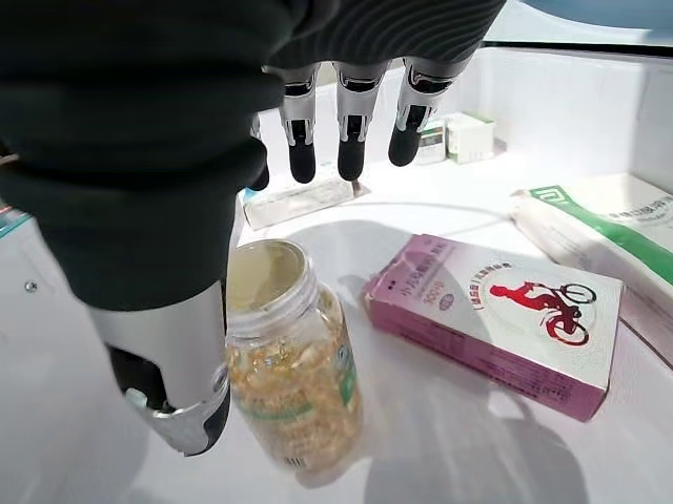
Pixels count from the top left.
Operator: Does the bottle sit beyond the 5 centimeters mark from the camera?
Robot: yes
